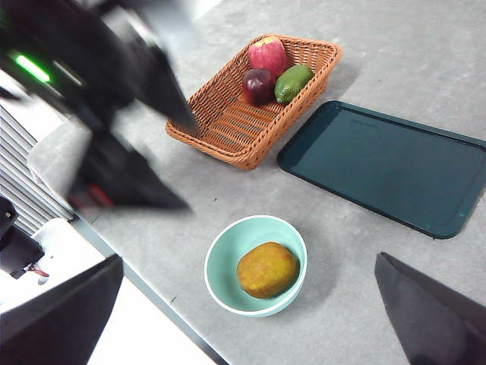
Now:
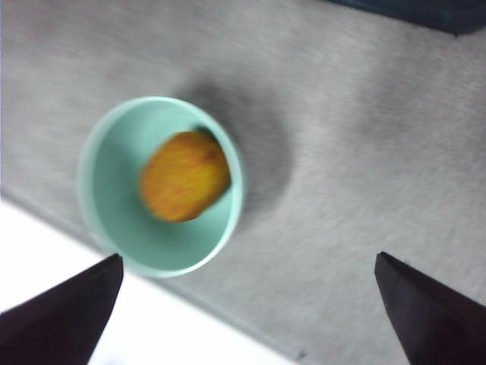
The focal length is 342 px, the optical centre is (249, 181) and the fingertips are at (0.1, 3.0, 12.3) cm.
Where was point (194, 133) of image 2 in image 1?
[280, 244]
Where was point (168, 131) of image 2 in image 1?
[262, 241]
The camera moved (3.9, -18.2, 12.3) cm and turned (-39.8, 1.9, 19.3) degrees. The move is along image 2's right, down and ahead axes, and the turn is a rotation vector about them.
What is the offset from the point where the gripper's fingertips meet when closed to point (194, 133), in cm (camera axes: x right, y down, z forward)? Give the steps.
Same point in image 1: (280, 244)
Lens distortion: small
Corrected for the turn = (280, 244) rotated by (39.8, -1.9, -19.3) degrees = (248, -21)
Disparity in y = -21 - 133 = -154 px
Pixels from centre = -21 - 181 = -202 px
Depth = (focal length * move down - pixels from centre * move ahead) / disparity = (342 * (-18.2) - (-202) * 12.3) / (-154) = (-6224.4 - (-2484.6)) / (-154) = -3739.8 / (-154) = 24.3 cm
Right of the camera = (x - centre x) * depth / focal length = (194 - 249) * 24.3 / 342 = -3.9 cm
Down from the camera = (y - centre y) * depth / focal length = (133 - 181) * 24.3 / 342 = -3.4 cm
From the fingertips = (right, down, depth) - fingertips = (-3.9, -3.4, 24.3) - (0.1, 3.0, 12.3) = (-4.0, -6.4, 12.0) cm
Would closing now pinch that exact spot? no
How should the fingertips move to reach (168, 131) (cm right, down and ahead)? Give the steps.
Same point in image 1: (262, 241)
Lens distortion: small
Corrected for the turn = (262, 241) rotated by (39.8, -1.9, -19.3) degrees = (228, -17)
Disparity in y = -17 - 131 = -148 px
Pixels from centre = -17 - 181 = -198 px
Depth = (focal length * move down - pixels from centre * move ahead) / disparity = (342 * (-18.2) - (-198) * 12.3) / (-148) = (-6224.4 - (-2435.4)) / (-148) = -3789 / (-148) = 25.6 cm
Right of the camera = (x - centre x) * depth / focal length = (168 - 249) * 25.6 / 342 = -6.1 cm
Down from the camera = (y - centre y) * depth / focal length = (131 - 181) * 25.6 / 342 = -3.7 cm
From the fingertips = (right, down, depth) - fingertips = (-6.1, -3.7, 25.6) - (0.1, 3.0, 12.3) = (-6.2, -6.7, 13.3) cm
Would closing now pinch that exact spot? no
